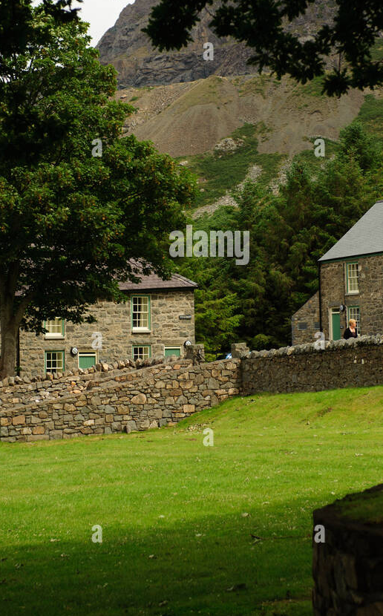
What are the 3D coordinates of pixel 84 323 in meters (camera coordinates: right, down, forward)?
(-5.88, 0.88, 50.93)

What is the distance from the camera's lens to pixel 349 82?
37.3 feet

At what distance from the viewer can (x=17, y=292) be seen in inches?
1729

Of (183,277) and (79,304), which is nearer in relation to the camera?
(79,304)

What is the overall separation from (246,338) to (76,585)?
58938 millimetres

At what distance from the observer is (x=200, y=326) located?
2579 inches

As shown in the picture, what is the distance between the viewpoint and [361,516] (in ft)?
21.2

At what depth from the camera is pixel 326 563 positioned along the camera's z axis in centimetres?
658

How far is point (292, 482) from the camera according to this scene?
56.1 feet

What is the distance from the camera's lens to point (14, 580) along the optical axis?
10.9 m

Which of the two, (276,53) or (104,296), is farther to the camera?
(104,296)

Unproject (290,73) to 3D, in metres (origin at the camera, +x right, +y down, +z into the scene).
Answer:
(1.32, -3.12, 12.14)

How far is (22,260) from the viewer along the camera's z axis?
1510 inches

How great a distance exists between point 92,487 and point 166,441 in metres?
9.06

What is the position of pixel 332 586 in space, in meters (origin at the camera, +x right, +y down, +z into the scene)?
(0.99, 1.94, 6.46)

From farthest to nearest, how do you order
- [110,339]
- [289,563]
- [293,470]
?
[110,339]
[293,470]
[289,563]

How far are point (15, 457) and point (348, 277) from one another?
34.3 metres

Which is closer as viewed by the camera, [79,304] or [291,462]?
[291,462]

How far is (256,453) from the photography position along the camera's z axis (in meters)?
22.3

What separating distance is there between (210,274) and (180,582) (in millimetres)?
59096

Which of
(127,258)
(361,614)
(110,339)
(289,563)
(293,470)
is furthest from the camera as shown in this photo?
(110,339)

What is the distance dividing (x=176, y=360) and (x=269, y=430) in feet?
26.9

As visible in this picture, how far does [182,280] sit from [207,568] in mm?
41294
